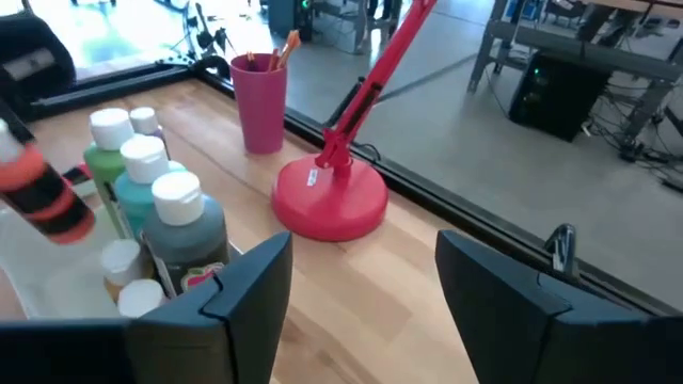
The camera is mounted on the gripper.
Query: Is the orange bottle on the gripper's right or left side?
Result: left
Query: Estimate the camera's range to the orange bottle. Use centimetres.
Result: 22.2
